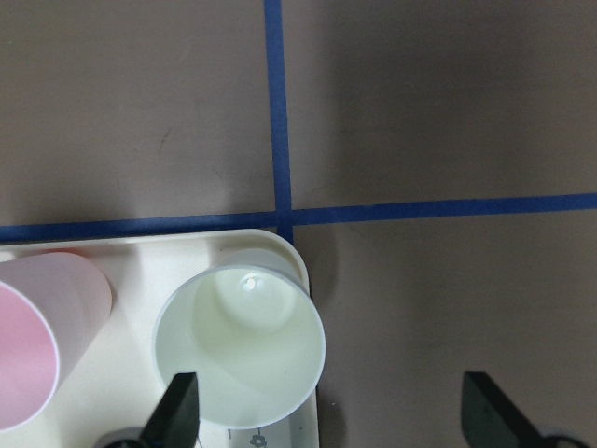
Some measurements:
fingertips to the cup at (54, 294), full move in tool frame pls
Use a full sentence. Your fingertips get to the cup at (54, 294) if you move the hand 12.9 centimetres left, 2.0 centimetres up and 4.6 centimetres forward.
